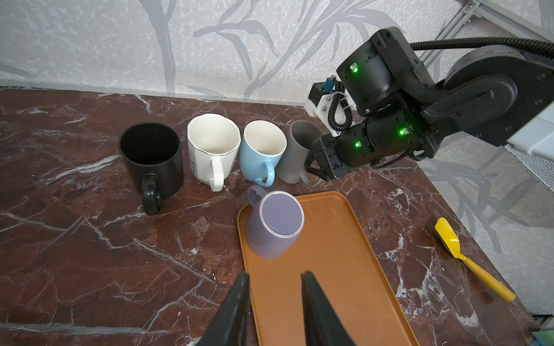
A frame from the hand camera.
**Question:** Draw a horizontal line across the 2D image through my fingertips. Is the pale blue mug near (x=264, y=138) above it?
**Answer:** Yes

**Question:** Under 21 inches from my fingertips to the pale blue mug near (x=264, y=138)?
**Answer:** Yes

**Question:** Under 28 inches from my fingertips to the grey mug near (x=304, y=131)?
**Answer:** Yes

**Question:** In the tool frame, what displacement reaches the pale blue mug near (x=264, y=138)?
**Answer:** Left 0.7 inches, down 1.3 inches and forward 12.8 inches

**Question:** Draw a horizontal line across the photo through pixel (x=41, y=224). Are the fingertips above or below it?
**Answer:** Below

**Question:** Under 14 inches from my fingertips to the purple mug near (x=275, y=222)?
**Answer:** Yes

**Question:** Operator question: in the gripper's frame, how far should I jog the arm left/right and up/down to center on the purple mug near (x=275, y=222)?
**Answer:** Right 0.1 inches and down 4.2 inches

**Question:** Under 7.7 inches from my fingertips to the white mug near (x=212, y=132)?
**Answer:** No

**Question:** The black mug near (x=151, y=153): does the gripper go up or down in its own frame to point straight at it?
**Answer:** Down

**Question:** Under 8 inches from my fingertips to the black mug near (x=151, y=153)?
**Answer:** No

